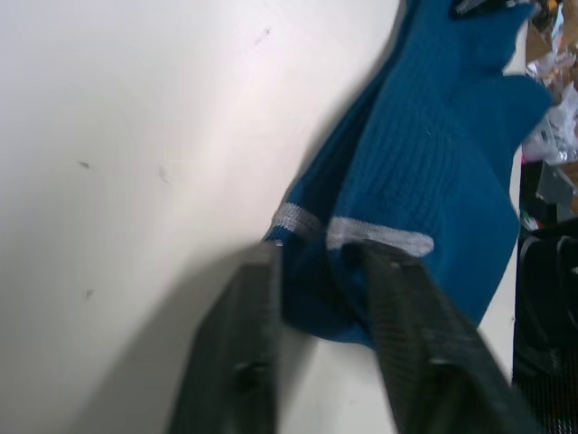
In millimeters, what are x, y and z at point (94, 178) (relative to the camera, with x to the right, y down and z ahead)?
(-45, -9, 82)

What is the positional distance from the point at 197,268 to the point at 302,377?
4.2cm

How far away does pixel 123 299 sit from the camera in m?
0.079

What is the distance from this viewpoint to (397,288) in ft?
0.231

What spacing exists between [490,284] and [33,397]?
0.144m

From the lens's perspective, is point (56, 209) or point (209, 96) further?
point (209, 96)

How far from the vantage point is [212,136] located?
0.332 feet

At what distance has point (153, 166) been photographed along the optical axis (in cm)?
9.0

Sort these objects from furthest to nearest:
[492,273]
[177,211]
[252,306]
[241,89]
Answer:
[492,273]
[241,89]
[177,211]
[252,306]

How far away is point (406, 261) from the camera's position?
0.081 m

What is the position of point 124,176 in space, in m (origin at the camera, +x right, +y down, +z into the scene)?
(-0.040, -0.010, 0.086)

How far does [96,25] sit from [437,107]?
11.6 centimetres

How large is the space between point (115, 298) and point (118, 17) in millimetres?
73

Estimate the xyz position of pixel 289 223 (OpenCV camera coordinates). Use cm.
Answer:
(0.0, 0.2, 10.3)

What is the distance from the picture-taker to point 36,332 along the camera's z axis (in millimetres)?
70

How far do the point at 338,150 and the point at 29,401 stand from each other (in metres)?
0.099

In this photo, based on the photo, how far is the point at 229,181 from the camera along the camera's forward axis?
10.1 centimetres

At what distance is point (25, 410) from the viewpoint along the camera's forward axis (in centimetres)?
6.7

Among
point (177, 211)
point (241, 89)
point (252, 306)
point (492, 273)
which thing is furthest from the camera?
point (492, 273)

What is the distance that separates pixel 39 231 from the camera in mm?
74

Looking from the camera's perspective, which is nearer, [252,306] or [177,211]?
[252,306]

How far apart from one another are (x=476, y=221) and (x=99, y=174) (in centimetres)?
12.3

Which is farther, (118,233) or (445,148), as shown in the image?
(445,148)
